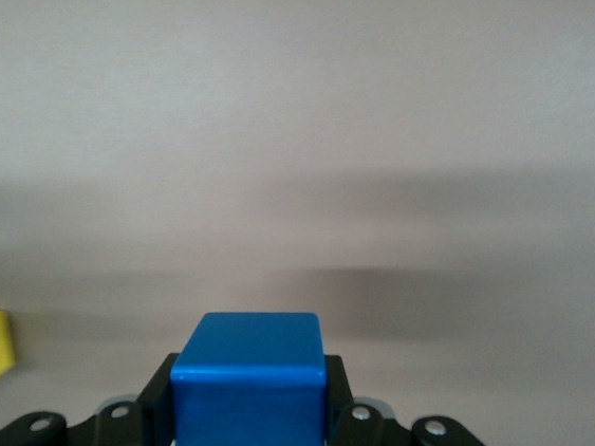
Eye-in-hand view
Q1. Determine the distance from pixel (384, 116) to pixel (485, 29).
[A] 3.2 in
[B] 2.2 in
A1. A

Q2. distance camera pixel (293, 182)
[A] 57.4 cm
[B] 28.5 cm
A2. B

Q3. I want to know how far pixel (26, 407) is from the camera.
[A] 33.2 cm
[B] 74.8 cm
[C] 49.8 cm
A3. A

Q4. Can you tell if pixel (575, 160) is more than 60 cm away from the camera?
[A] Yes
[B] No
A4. B

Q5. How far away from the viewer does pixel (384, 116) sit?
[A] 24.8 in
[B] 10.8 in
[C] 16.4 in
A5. B

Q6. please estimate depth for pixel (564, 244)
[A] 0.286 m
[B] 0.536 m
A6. A

